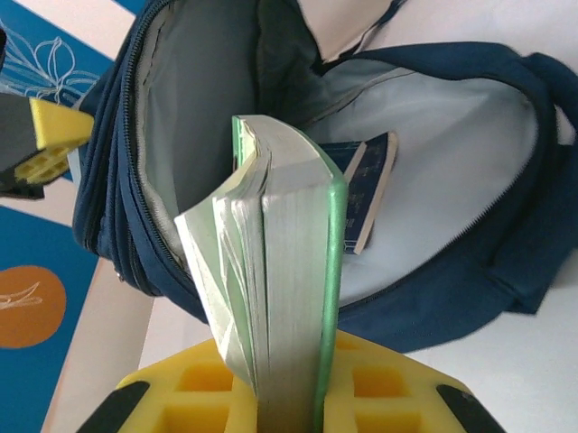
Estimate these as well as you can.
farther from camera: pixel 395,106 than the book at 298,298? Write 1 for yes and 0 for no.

1

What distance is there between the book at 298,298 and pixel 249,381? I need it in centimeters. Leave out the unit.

1.7

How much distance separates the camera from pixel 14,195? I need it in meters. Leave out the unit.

0.271

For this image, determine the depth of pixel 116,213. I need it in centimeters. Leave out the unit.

20.6

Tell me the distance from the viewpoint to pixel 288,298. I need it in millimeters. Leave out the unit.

63

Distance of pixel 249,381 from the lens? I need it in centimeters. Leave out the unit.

6.4

